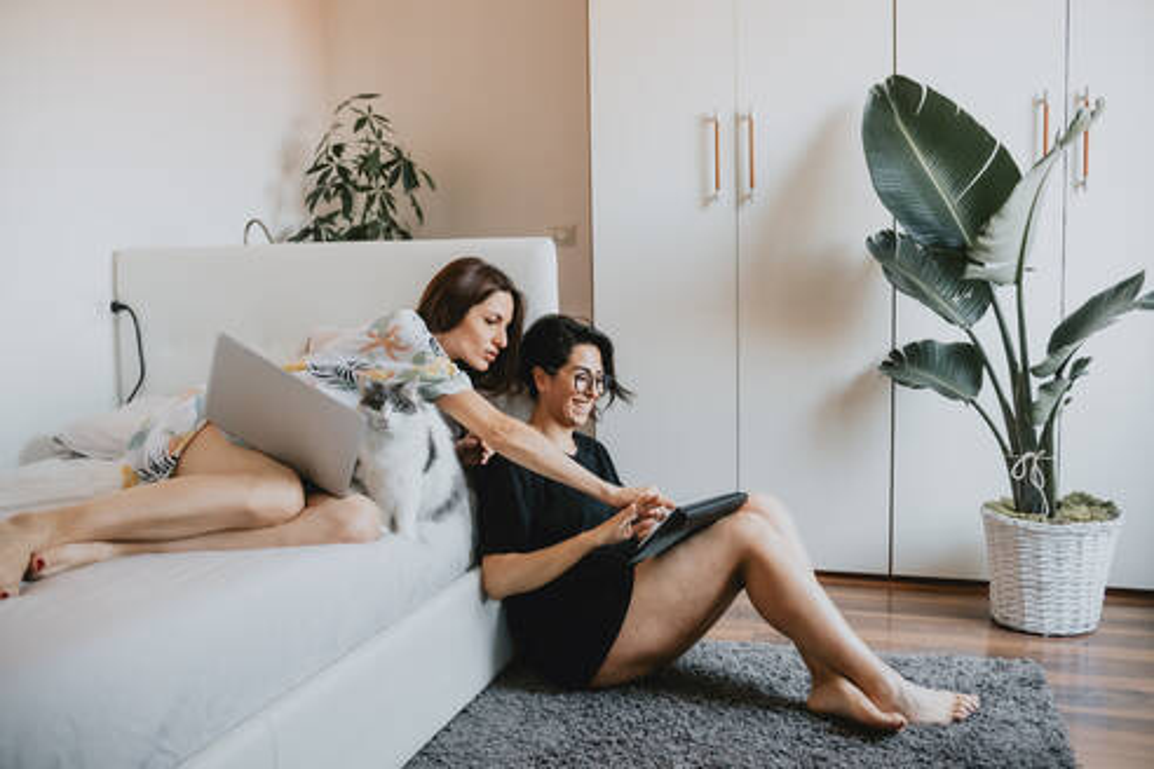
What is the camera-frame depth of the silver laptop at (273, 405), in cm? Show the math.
Edge pixels: (209, 376), (357, 456)
True span across the line of sight ≈ 29.6 cm
Span in the image = √((357 - 209)² + (456 - 376)²) = 168 px
Focal length ≈ 990 px
Distance = focal length × true span / span in the image = 990 × 29.6 / 168 = 174.4 cm
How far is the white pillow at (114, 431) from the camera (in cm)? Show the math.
Edge pixels: (53, 444), (177, 399)
True span across the line of sight ≈ 34.7 cm
Span in the image = √((177 - 53)² + (444 - 399)²) = 132 px
Distance = focal length × true span / span in the image = 990 × 34.7 / 132 = 260.2 cm
